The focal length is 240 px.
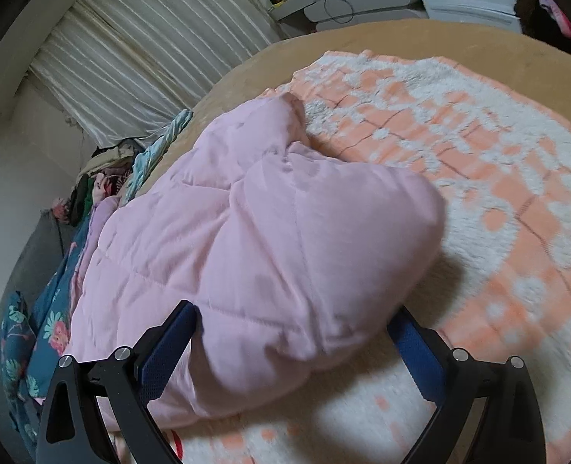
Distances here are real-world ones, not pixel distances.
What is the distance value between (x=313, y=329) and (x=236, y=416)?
0.135m

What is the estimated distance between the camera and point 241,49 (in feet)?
6.210

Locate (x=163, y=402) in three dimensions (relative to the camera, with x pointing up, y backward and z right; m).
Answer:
(-0.097, -0.095, -0.071)

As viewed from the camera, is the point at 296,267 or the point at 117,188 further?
the point at 117,188

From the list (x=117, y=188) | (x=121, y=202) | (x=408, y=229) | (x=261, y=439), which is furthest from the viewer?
(x=117, y=188)

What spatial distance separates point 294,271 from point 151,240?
11.3 centimetres

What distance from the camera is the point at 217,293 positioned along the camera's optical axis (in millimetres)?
94

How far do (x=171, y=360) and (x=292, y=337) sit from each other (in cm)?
5.1

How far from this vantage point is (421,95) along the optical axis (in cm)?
18.5

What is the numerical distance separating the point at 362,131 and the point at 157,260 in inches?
8.06

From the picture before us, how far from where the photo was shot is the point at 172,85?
6.181ft

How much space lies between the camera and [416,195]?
7.2cm

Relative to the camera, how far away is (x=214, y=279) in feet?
0.320

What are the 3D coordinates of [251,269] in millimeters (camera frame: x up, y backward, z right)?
(-14, -87, -13)

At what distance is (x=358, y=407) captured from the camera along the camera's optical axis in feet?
0.334

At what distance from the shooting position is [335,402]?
0.365 ft

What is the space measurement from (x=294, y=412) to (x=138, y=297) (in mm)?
124

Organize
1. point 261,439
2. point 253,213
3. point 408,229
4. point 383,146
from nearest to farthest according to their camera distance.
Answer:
point 408,229 < point 253,213 < point 261,439 < point 383,146

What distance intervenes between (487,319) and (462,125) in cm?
15.3

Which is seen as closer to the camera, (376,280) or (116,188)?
(376,280)

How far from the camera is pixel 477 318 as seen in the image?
87 millimetres

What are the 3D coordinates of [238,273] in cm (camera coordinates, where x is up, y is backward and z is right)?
(-1.6, -9.0, -1.8)

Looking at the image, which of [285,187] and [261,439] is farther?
[261,439]
